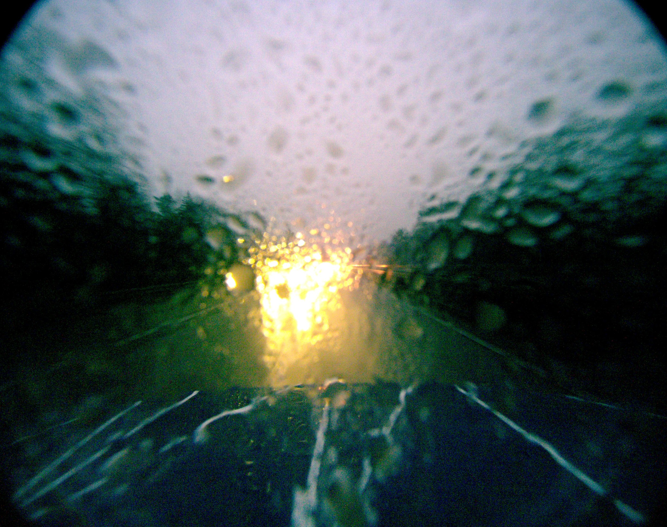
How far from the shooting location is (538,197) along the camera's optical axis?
32.4 m

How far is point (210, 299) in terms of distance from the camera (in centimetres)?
1276

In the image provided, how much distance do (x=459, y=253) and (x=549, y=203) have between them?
82.1ft

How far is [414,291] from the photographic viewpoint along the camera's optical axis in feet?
37.4

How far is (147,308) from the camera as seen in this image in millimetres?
10445

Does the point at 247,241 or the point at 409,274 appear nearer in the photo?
the point at 409,274

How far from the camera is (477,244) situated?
48.6 meters

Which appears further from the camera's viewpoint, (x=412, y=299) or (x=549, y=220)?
(x=549, y=220)

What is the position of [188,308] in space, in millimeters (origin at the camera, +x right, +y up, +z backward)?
(-6303, -1801, -10077)

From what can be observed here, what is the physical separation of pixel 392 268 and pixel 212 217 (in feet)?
118

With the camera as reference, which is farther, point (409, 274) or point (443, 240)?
point (443, 240)

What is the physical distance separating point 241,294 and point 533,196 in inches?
1547

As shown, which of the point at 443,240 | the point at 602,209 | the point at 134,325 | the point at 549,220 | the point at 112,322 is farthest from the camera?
the point at 443,240

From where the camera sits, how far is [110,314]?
30.1 ft

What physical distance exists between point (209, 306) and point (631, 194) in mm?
42223

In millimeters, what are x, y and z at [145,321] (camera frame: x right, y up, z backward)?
(-6218, -1824, -7672)

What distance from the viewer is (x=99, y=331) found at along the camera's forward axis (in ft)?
22.2

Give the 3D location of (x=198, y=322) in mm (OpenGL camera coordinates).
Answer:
(-4396, -1800, -7523)

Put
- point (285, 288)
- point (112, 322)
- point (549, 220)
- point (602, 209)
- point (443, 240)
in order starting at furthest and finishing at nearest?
point (443, 240) > point (549, 220) > point (602, 209) > point (285, 288) > point (112, 322)

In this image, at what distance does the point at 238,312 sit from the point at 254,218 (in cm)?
7194

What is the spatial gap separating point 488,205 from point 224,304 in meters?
54.0

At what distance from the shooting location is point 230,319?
302 inches

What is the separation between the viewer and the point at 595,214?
949 inches
